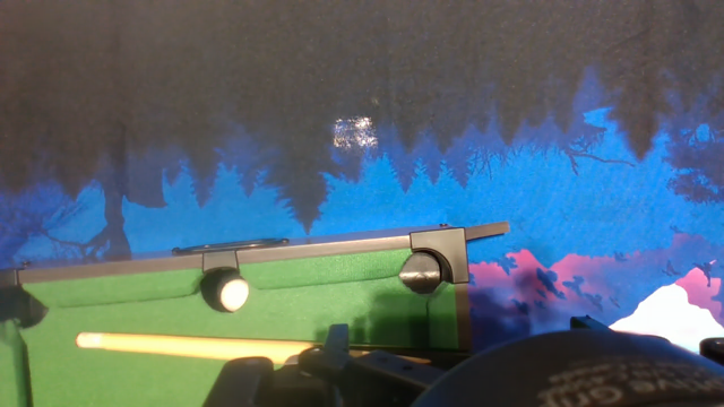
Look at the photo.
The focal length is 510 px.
Q1. Say the depth of the cue at x=194, y=341.
A1. 14.4 inches

Q2. Find the distance between the surface at x=140, y=361 and the camera.
A2. 14.8 inches

Q3. What distance separates the surface at x=507, y=140 from the camera?
A3. 16.8 inches

Q4. How far is the surface at x=404, y=180 from me, looking through this camera?
A4. 16.8 inches

Q5. What's the camera depth reading for the surface at x=300, y=119?
A5. 16.7 inches

